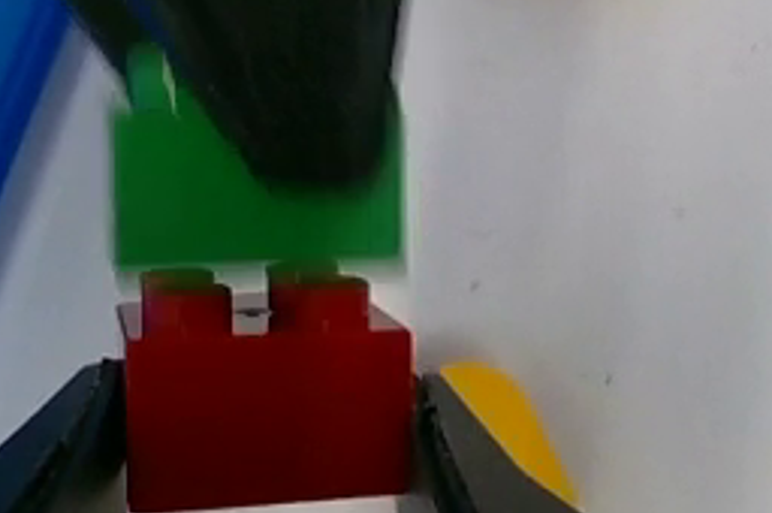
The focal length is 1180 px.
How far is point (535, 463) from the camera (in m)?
0.320
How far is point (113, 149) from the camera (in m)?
0.122
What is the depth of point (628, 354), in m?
0.359
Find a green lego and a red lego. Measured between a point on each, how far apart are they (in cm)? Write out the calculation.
Green lego: pixel (188, 203), depth ≈ 12.4 cm
Red lego: pixel (269, 396), depth ≈ 12.8 cm
Difference in the image plane ≈ 2.2 cm
Depth difference = 12.8 - 12.4 = 0.4 cm
Straight-line distance = √(difference in the image plane² + depth difference²) = √(2.2² + 0.4²) = 2.2 cm
